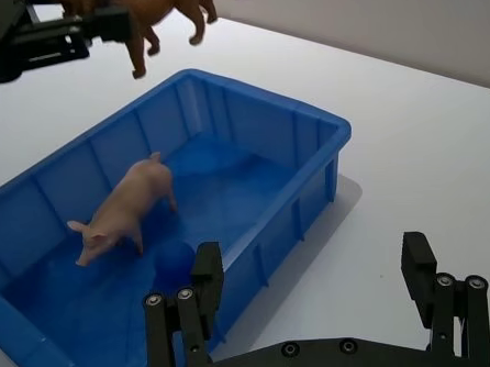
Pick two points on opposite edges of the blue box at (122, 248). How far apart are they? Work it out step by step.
Actual size: about 24.6 cm
Edge pixels: (0, 346), (305, 103)
Size in the image = sqrt((305 - 0)^2 + (346 - 103)^2) = 390 px
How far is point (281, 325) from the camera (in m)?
0.284
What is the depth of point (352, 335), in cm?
27.7
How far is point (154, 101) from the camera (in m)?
0.377
